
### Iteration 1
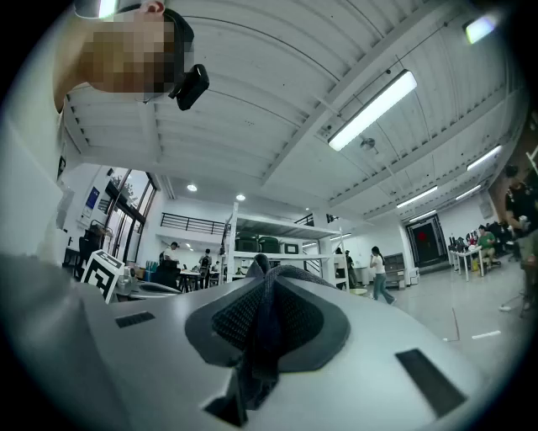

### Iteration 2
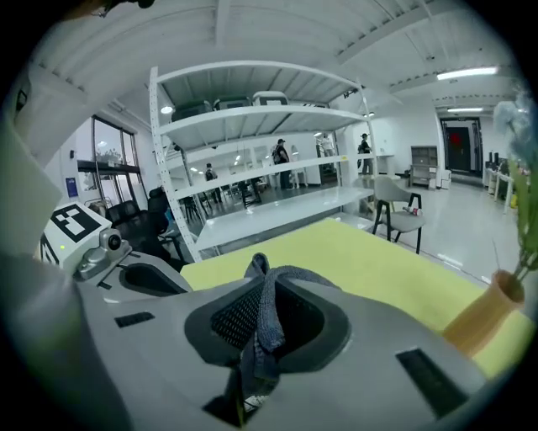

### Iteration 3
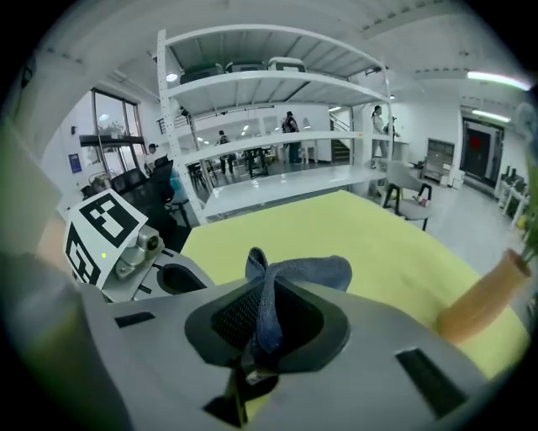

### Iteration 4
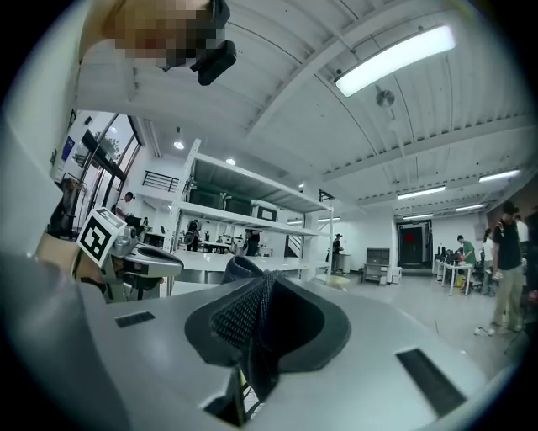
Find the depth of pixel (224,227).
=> 6.83 m
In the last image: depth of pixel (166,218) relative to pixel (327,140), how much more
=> 3.85 m
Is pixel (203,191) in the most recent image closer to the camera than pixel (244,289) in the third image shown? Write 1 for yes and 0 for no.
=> 0
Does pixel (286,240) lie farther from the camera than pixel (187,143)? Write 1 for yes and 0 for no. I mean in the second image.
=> 0
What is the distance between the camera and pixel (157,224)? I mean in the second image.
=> 1.51 m
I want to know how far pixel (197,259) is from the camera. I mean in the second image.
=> 0.78 m
